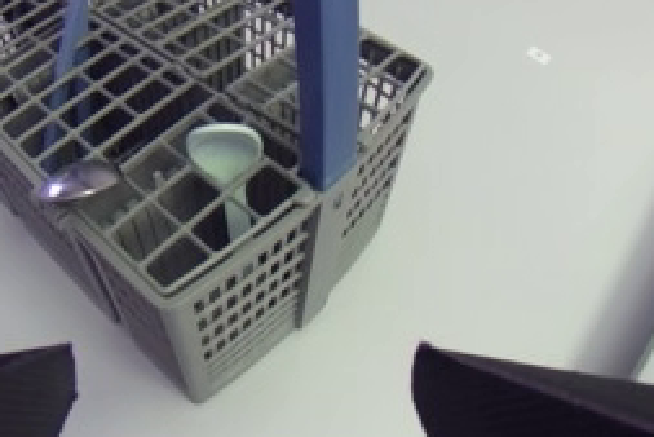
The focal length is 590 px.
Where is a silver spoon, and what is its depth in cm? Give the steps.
Pixel: (68, 182)
Opposite edges: (41, 198), (115, 166)
Size in the image = sqrt((115 - 41)**2 + (198 - 166)**2) = 81 px
True size ~ 2.7 cm
Depth = focal length * true size / size in the image = 590 * 2.7 / 81 = 19.7 cm
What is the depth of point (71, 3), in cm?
22.9
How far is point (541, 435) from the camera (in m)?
0.06
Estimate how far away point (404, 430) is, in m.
0.26
